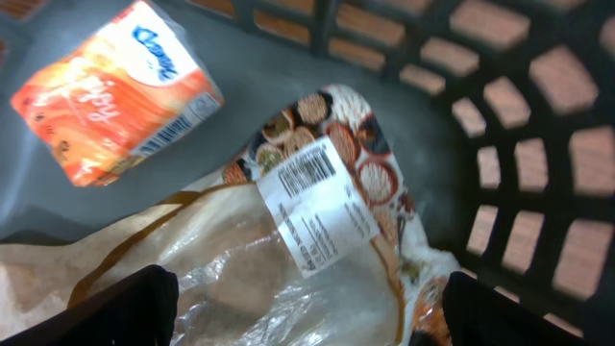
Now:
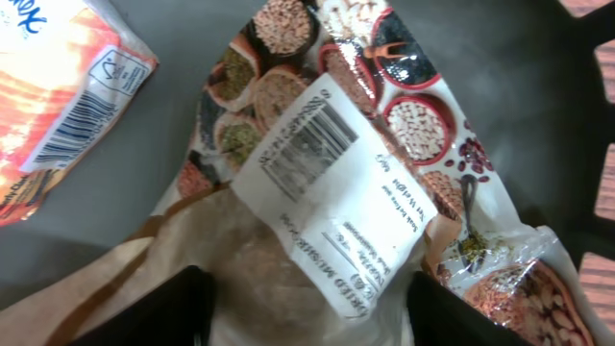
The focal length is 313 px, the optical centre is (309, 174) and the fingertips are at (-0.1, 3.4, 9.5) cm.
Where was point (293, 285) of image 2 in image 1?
[274, 245]
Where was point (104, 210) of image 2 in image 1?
[162, 188]
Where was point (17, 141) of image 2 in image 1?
[135, 136]
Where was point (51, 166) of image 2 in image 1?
[141, 154]
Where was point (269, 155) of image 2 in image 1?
[284, 169]
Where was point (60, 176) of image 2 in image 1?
[139, 161]
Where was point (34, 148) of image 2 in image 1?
[141, 141]
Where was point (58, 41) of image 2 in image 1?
[178, 85]
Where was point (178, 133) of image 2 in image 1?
[225, 148]
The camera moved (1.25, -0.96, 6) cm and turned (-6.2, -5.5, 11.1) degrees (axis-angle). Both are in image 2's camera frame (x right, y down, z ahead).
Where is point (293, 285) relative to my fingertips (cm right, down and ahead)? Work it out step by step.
In image 1: (274, 245)
Lens distortion: small
Without the rotation = (274, 245) rotated by (6.2, 5.5, -11.1) degrees = (315, 212)
Shift in y = 212 - 285 = -73 px
Pixels from centre = 212 - 174 = 38 px
Depth = (focal length · move down - pixels from centre · move ahead) / shift = (313 · (-0.96) - 38 · 6) / (-73) = (-300.48 - 228) / (-73) = -528.48 / (-73) = 7.2 cm
Right of the camera = (x - centre x) · depth / focal length = (293 - 309) · 7.2 / 313 = -0.4 cm
Down from the camera = (y - centre y) · depth / focal length = (285 - 174) · 7.2 / 313 = 2.6 cm
Offset = (right, down, depth) - fingertips = (-0.4, 2.6, 7.2) - (-0.1, 3.4, 9.5) = (-0.3, -0.8, -2.3) cm
Between the fingers? maybe
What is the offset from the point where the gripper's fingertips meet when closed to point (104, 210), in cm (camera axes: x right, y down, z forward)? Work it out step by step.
In image 1: (162, 188)
Lens distortion: small
Without the rotation = (162, 188) rotated by (6.2, 5.5, -11.1) degrees = (199, 178)
Shift in x = 199 - 104 = 95 px
Pixels from centre = 199 - 309 = -110 px
Depth = (focal length · move right - pixels from centre · move ahead) / shift = (313 · 1.25 - (-110) · 6) / 95 = (391.25 - (-660)) / 95 = 1051.25 / 95 = 11.1 cm
Right of the camera = (x - centre x) · depth / focal length = (104 - 309) · 11.1 / 313 = -7.3 cm
Down from the camera = (y - centre y) · depth / focal length = (210 - 174) · 11.1 / 313 = 1.3 cm
Offset = (right, down, depth) - fingertips = (-7.3, 1.3, 11.1) - (-0.1, 3.4, 9.5) = (-7.2, -2.1, 1.6) cm
Between the fingers? no
